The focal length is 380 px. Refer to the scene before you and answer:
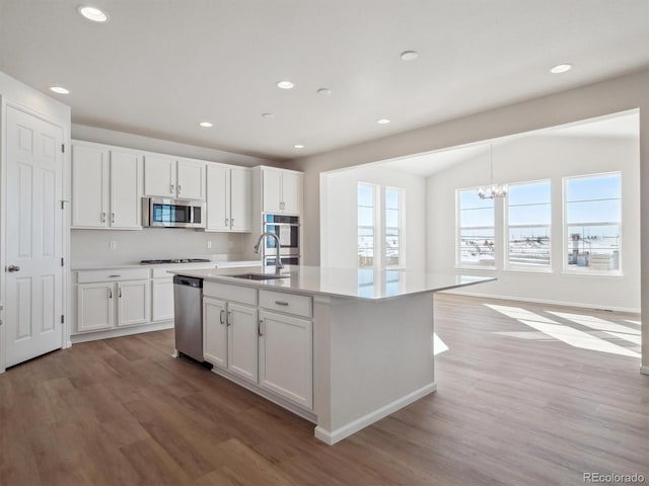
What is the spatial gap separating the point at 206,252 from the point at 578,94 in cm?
511

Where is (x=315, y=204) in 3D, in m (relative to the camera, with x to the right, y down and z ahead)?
(-0.14, -0.65, 6.30)

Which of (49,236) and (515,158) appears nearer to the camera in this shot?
(49,236)

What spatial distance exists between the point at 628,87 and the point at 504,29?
1.55 meters

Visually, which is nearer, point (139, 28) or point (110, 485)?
point (110, 485)

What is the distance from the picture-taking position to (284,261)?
244 inches

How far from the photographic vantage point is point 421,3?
92.5 inches

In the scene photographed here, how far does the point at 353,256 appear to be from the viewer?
287 inches

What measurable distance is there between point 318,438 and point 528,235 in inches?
264

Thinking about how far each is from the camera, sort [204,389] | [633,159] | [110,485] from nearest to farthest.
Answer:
[110,485]
[204,389]
[633,159]

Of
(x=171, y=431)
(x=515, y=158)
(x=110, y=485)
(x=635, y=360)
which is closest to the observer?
(x=110, y=485)

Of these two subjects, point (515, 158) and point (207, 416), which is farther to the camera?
point (515, 158)

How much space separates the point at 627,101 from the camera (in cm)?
331

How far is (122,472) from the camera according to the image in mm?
1847

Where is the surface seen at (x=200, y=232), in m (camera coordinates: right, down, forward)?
(-1.92, -0.16, 5.81)

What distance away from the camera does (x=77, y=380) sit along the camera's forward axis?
3102 millimetres

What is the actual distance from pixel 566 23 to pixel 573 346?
125 inches

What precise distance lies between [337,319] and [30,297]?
10.6ft

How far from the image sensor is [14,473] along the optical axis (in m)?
1.84

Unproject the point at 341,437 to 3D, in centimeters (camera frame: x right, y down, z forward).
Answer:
(10, 112, 215)

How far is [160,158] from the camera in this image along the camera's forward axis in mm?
5039

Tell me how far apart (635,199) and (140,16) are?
7.19 metres

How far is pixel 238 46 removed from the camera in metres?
2.85
